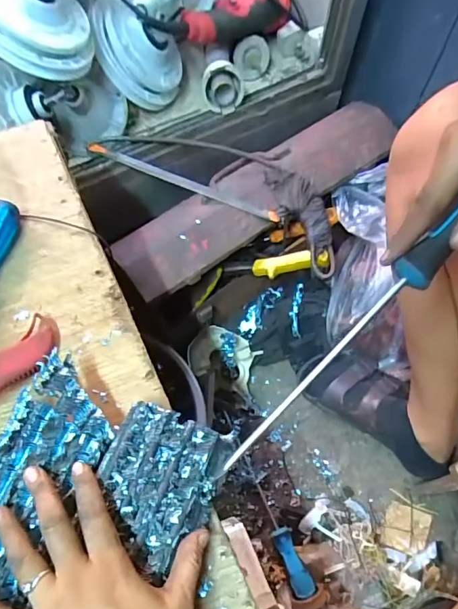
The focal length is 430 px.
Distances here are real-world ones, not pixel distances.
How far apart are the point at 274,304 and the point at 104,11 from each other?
1.478ft

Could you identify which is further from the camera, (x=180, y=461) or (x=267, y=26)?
(x=267, y=26)

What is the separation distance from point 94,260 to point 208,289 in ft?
0.839

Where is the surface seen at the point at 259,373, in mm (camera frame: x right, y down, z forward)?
(49, 121, 714)

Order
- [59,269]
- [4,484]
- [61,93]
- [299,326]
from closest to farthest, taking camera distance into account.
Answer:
[4,484]
[59,269]
[61,93]
[299,326]

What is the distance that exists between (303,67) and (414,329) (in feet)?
1.642

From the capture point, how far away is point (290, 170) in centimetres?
65.8

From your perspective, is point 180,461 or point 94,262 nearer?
point 180,461

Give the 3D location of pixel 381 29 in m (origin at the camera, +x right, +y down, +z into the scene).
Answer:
(0.216, -0.381, 0.715)

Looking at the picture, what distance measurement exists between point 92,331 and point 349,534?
0.464 metres

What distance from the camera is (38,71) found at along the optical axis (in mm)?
557

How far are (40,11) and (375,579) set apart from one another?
79.9cm

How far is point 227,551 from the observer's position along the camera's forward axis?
30.7cm

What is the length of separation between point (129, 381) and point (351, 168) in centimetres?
49.0

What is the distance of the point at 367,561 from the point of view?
0.545 m

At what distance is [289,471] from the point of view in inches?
25.32

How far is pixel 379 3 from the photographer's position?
0.704 m

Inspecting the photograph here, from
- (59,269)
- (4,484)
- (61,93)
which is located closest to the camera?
(4,484)

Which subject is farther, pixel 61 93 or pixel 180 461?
pixel 61 93

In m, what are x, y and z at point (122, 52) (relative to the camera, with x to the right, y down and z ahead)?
(-0.141, -0.320, 0.639)

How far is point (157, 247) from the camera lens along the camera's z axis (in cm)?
59.0

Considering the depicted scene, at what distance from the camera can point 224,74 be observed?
2.182ft

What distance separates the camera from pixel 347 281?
701mm
